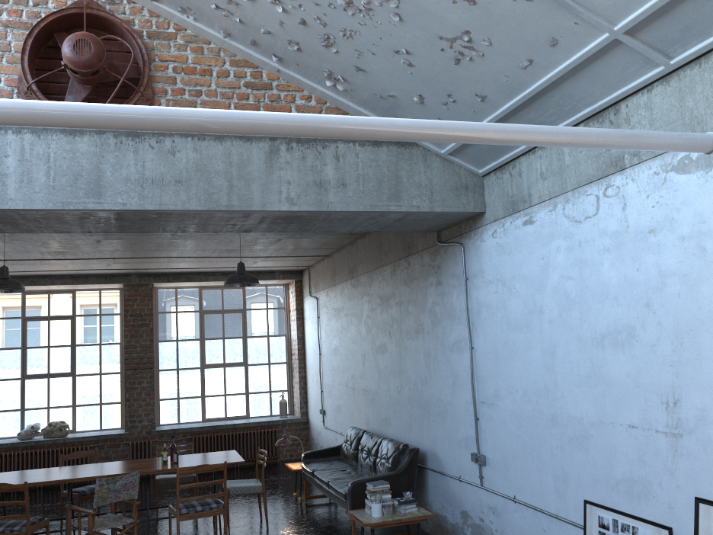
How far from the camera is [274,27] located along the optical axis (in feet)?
17.8

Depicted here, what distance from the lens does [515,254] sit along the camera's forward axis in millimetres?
5973

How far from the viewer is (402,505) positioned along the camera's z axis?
278 inches

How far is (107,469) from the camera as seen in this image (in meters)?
8.27

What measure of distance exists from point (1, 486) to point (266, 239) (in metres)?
4.74

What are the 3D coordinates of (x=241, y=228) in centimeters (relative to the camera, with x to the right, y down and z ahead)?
(-113, -39, 662)

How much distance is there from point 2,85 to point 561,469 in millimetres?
5448

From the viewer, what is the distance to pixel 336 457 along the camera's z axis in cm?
1006

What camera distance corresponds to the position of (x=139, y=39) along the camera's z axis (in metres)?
5.77

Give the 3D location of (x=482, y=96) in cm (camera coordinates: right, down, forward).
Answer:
(98, -132, 522)

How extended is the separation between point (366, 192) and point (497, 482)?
2984 mm

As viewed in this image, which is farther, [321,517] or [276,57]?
[321,517]

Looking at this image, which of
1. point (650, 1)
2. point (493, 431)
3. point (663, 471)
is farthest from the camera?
point (493, 431)

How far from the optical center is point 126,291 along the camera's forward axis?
1338 cm

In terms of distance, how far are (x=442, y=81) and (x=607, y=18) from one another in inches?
60.1

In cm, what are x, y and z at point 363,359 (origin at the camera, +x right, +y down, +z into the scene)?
(11, 140, 1031)

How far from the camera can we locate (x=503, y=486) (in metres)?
6.27

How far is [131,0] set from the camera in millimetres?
5859

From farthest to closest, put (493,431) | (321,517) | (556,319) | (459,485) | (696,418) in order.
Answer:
1. (321,517)
2. (459,485)
3. (493,431)
4. (556,319)
5. (696,418)

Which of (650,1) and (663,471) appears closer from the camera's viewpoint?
(650,1)

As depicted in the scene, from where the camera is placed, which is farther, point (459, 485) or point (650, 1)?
point (459, 485)

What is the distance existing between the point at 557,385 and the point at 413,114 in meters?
2.59

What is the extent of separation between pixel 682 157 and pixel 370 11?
229 cm
